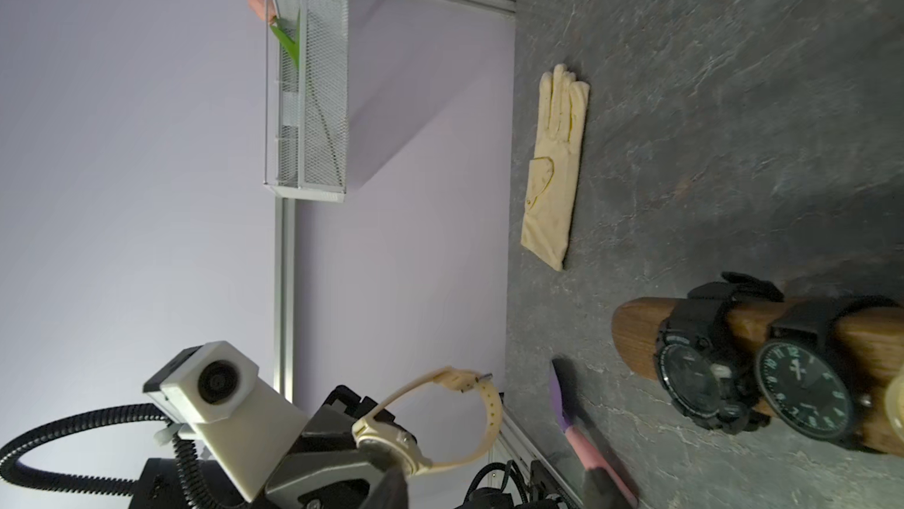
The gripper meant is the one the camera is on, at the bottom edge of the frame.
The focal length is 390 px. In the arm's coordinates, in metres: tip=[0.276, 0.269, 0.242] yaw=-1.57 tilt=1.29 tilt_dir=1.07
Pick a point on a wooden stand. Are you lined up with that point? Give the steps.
Wooden stand: at (880, 333)
Spot straight below the gripper: (890, 425)
Error right in the image: about 0.000 m
Error up in the image: about 0.031 m
Image right, in the arm's axes = (cos(yaw), sin(yaw)) = (cos(-1.57), sin(-1.57)) = (0.001, -1.000)
Image up, in the arm's axes = (-sin(yaw), cos(yaw)) = (1.000, 0.001)
Move = error right * image right + error up * image up = 0.000 * (0.001, -1.000) + 0.031 * (1.000, 0.001) = (0.031, 0.000) m
Target = tip + move = (0.276, 0.269) + (0.031, 0.000) = (0.307, 0.269) m
Length of the move = sqrt(0.031^2 + 0.000^2) = 0.031 m
Lined up (within 0.02 m)? 0.031 >= 0.02, so no
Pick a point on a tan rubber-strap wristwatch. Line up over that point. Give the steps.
Tan rubber-strap wristwatch: at (409, 456)
Spot straight below the gripper: (890, 425)
Error right in the image: about -0.105 m
Error up in the image: about -0.033 m
Image right, in the arm's axes = (cos(yaw), sin(yaw)) = (cos(-1.57), sin(-1.57)) = (0.001, -1.000)
Image up, in the arm's axes = (-sin(yaw), cos(yaw)) = (1.000, 0.001)
Move = error right * image right + error up * image up = -0.105 * (0.001, -1.000) + (-0.033) * (1.000, 0.001) = (-0.033, 0.105) m
Target = tip + move = (0.276, 0.269) + (-0.033, 0.105) = (0.243, 0.374) m
Length of the move = sqrt((-0.033)^2 + 0.105^2) = 0.110 m
Already lined up (within 0.02 m)? 0.110 >= 0.02, so no
